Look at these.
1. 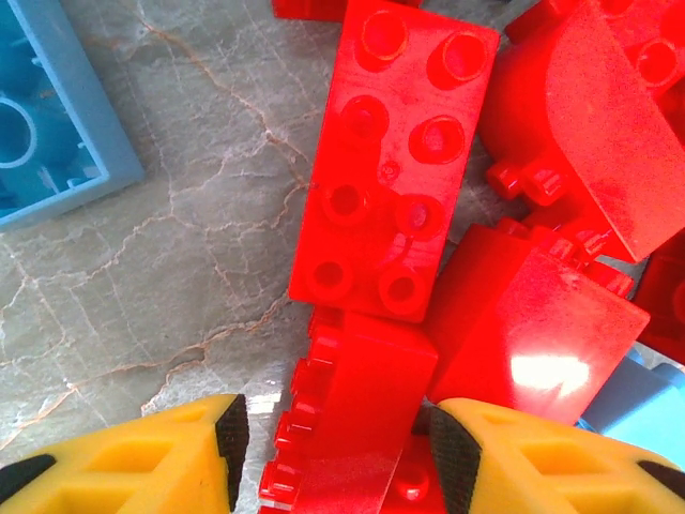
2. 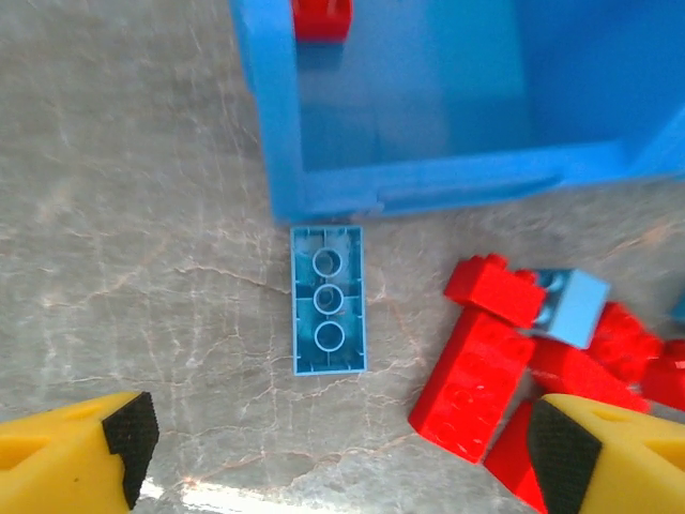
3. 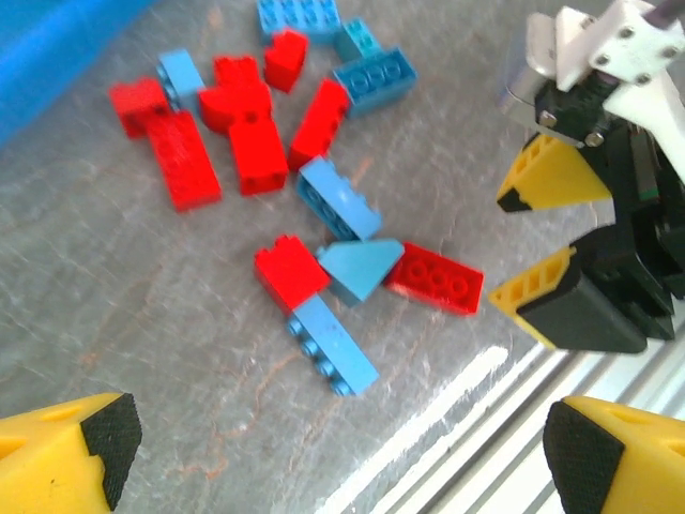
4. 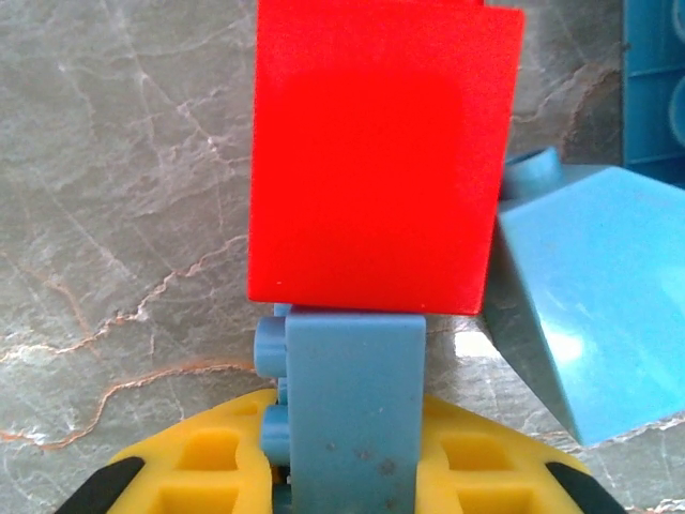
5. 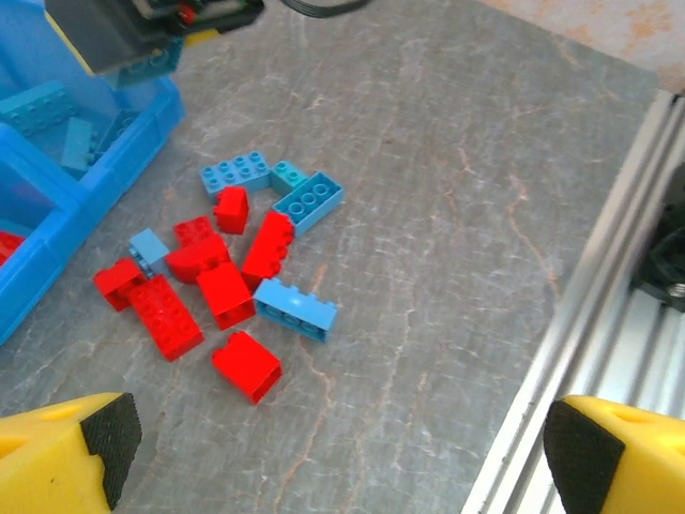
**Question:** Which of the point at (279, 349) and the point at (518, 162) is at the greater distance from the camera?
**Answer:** The point at (518, 162)

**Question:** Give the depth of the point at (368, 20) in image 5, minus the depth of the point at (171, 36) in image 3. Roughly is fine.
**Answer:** 0.27 m

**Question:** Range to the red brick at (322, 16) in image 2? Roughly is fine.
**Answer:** Approx. 0.19 m

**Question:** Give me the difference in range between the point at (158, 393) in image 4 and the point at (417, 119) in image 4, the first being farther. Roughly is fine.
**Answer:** Approx. 0.04 m

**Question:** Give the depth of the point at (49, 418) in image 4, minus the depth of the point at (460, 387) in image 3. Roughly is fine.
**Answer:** -0.20 m

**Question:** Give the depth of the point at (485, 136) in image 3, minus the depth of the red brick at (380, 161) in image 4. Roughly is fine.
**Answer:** 0.31 m

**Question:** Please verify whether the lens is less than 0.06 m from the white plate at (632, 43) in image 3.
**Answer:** No

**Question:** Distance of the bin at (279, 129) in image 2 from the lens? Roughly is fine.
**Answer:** Approx. 0.12 m

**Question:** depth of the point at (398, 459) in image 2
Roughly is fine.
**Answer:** Approx. 0.21 m

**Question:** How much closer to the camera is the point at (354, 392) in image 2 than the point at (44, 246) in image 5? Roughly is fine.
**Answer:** 0.11 m

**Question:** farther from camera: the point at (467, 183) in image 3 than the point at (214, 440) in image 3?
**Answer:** Yes

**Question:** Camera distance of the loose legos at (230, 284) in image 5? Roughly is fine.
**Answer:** Approx. 0.33 m

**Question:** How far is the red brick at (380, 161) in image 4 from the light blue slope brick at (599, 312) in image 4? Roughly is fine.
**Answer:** Approx. 0.04 m

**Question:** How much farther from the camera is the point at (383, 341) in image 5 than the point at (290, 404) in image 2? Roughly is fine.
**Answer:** 0.15 m

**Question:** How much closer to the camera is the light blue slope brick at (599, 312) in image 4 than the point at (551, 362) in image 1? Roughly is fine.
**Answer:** 0.03 m

